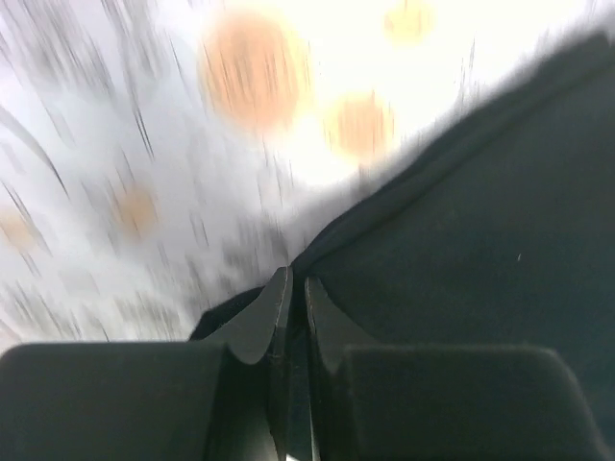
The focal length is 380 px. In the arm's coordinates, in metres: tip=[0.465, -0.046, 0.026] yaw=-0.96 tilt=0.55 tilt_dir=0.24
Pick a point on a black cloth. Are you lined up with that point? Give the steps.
Black cloth: pixel (485, 245)
Spot straight below the gripper: (296, 279)
Error right in the image ≈ 0.083 m
Error up in the image ≈ 0.008 m
Image right, in the arm's axes = (cos(yaw), sin(yaw)) = (cos(-0.96), sin(-0.96)) = (0.574, -0.819)
Image up, in the arm's axes = (-sin(yaw), cos(yaw)) = (0.819, 0.574)
Move = error right × image right + error up × image up = 0.083 × (0.574, -0.819) + 0.008 × (0.819, 0.574) = (0.054, -0.063) m
New position = tip + move = (0.465, -0.046) + (0.054, -0.063) = (0.519, -0.109) m
Length of the move = √(0.054² + (-0.063)²) = 0.083 m
Lined up (within 0.02 m)? 0.083 ≥ 0.02, so no
